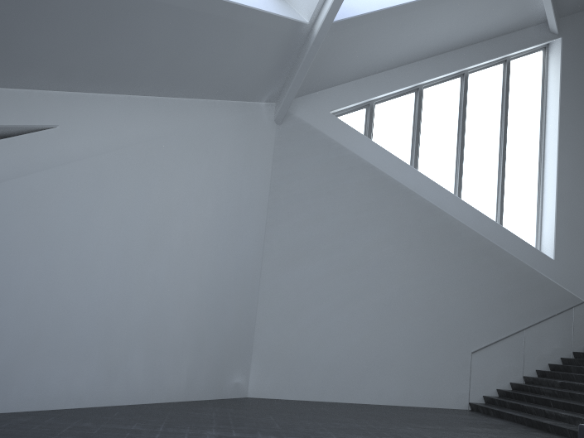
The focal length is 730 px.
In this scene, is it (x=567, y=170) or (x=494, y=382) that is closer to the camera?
(x=494, y=382)

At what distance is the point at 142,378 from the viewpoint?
11.4m

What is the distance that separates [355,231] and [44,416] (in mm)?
8355

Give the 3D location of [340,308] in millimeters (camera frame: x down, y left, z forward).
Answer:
(1881, -1015, 15439)

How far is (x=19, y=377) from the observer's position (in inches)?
363

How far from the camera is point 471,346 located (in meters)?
16.6

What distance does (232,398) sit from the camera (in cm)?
1386

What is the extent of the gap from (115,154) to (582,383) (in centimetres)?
1006

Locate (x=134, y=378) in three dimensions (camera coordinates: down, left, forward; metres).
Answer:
(2.41, 2.37, 11.25)

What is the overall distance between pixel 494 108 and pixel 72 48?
11.9 metres

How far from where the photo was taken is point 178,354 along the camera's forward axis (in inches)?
484

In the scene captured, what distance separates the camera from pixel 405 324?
52.5 ft

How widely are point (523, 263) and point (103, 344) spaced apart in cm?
1074

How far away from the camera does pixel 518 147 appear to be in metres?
18.6

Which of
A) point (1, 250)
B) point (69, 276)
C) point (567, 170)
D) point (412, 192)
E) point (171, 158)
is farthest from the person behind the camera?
point (567, 170)

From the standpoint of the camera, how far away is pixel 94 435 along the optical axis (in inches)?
309

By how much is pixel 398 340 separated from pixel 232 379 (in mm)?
3990

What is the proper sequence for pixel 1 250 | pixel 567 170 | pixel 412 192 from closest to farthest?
pixel 1 250 < pixel 412 192 < pixel 567 170

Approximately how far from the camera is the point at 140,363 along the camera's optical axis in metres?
11.4

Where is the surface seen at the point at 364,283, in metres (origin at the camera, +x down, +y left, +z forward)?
(1.39, -1.55, 15.72)

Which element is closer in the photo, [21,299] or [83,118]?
[21,299]

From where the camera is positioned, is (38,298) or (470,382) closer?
(38,298)

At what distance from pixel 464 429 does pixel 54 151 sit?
7584mm
